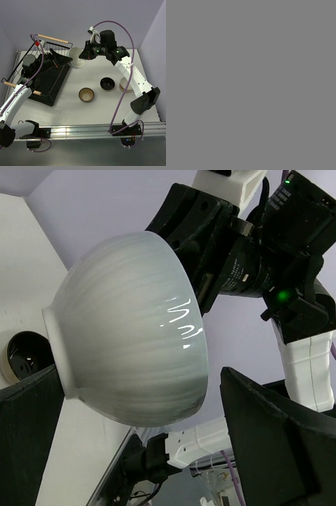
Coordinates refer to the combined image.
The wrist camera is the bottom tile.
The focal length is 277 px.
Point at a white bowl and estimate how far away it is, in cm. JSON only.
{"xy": [128, 337], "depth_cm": 11.8}
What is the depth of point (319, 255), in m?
0.263
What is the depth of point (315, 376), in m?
0.364
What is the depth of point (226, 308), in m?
0.754
